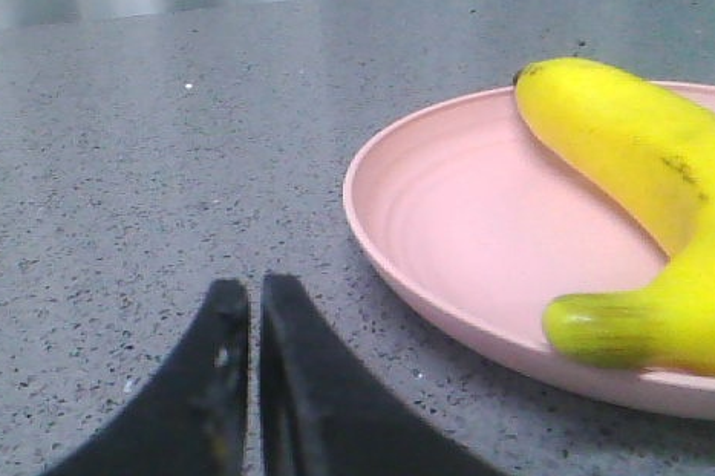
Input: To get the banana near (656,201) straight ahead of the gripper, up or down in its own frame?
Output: Move down.
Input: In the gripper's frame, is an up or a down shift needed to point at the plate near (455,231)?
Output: Move down.
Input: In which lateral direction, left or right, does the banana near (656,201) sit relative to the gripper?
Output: Going by the photo, right.
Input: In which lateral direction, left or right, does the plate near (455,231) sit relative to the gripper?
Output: Going by the photo, right.
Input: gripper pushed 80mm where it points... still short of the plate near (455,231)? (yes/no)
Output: Yes
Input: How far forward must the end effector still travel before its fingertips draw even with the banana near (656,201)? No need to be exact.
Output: 13cm ahead.
